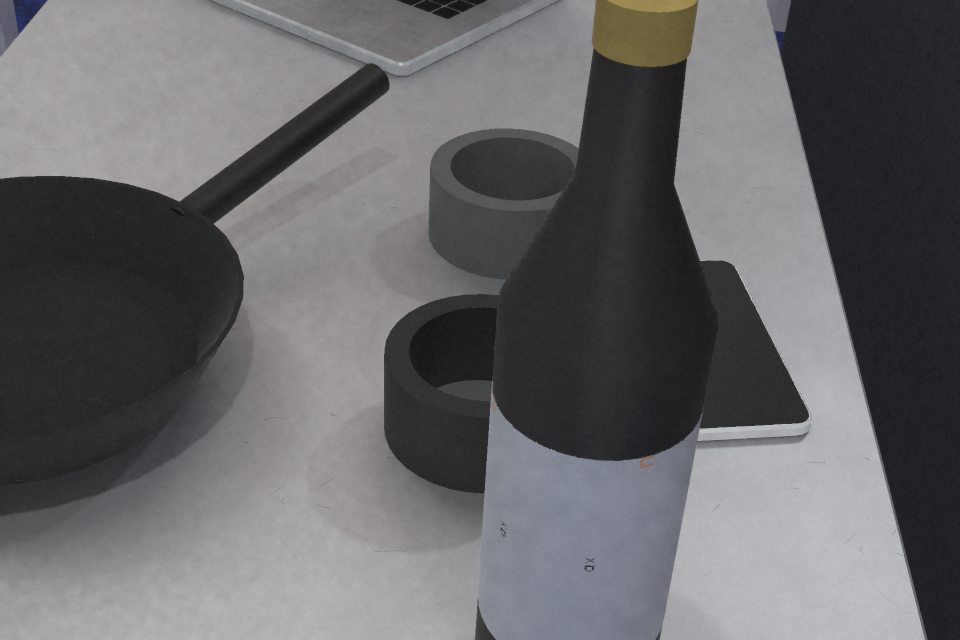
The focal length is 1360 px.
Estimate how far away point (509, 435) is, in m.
0.474
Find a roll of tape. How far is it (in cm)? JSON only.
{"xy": [499, 173], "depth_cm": 86.6}
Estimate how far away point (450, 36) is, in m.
1.054
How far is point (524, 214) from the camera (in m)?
0.782
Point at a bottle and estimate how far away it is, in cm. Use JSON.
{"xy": [601, 362], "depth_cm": 43.6}
